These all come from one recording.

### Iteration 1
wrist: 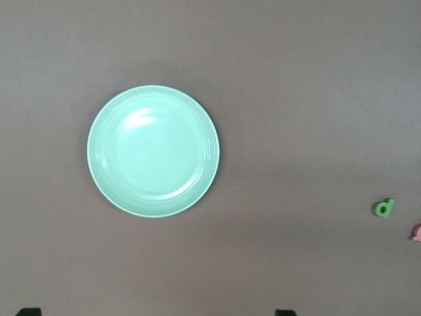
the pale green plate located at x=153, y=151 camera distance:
61.4 centimeters.
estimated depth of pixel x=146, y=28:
60.0 centimeters.

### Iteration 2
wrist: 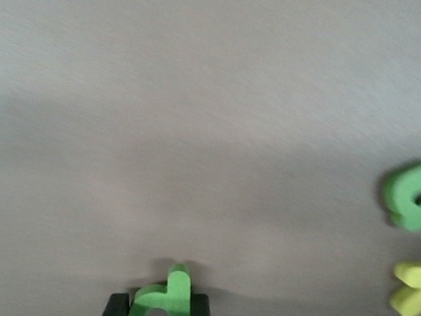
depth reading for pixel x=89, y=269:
15.7 centimeters.
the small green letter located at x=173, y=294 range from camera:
14.7 centimeters.
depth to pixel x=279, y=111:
15.7 centimeters.

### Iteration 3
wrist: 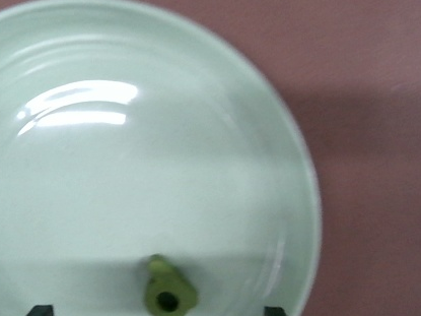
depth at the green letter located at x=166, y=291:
19.4 centimeters.
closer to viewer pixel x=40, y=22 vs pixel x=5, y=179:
Pixel x=40, y=22.

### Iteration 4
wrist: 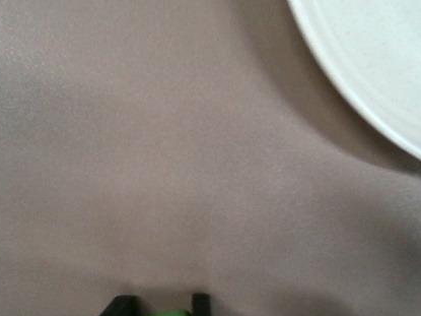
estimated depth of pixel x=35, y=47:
14.5 centimeters.

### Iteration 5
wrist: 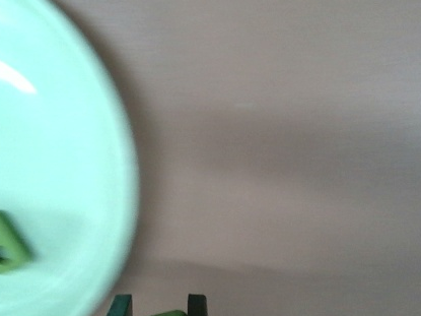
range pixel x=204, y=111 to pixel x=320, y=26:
6.5 centimeters.
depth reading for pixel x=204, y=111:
19.3 centimeters.
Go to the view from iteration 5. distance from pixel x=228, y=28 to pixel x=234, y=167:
6.6 centimeters.

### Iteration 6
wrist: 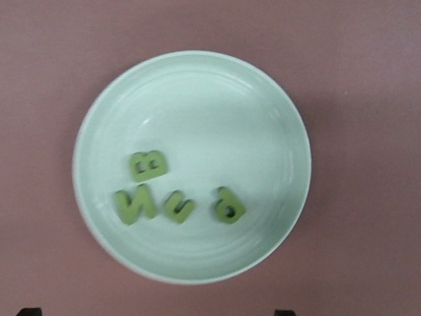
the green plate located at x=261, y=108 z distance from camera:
35.0 centimeters.
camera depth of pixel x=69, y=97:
33.6 centimeters.
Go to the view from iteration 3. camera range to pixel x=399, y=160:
19.4 centimeters.
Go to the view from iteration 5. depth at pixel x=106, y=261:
18.2 centimeters.
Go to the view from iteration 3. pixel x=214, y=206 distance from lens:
19.2 centimeters.
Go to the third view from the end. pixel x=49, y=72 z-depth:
14.5 centimeters.
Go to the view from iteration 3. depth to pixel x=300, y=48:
18.6 centimeters.
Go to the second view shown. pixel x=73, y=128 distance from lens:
15.2 centimeters.
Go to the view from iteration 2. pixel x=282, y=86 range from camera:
15.6 centimeters.
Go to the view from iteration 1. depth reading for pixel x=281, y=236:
64.8 centimeters.
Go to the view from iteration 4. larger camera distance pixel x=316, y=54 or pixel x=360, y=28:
Pixel x=360, y=28.
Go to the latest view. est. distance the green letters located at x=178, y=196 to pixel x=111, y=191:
6.0 centimeters.
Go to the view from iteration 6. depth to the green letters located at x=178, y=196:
35.2 centimeters.
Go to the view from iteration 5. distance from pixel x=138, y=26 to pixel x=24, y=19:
5.2 centimeters.
